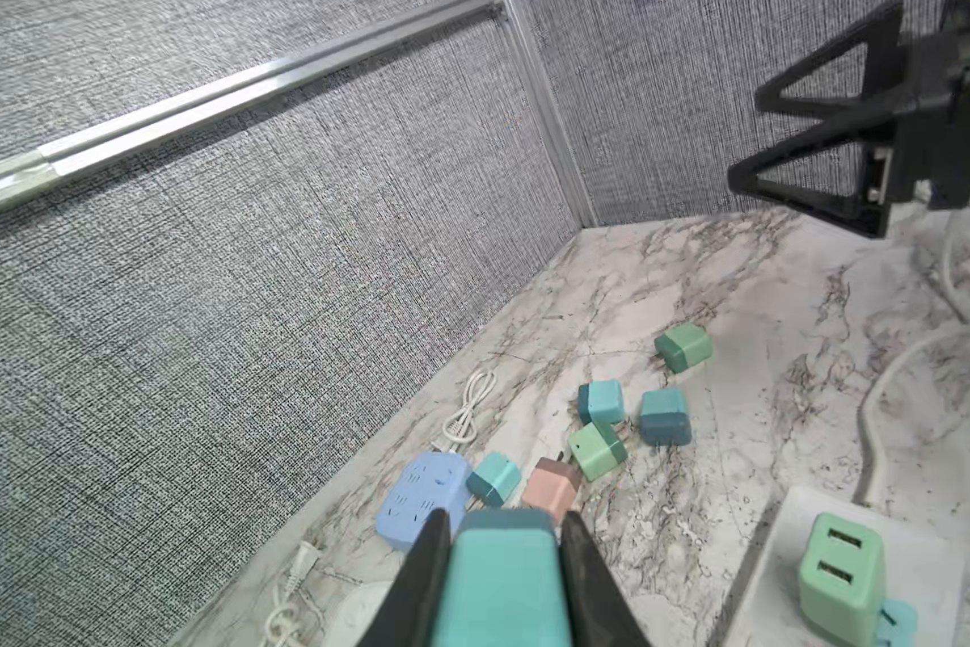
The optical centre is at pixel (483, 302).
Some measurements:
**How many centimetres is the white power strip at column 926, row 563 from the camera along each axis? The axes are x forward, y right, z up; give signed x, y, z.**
(20.2, 22.6, -12.4)

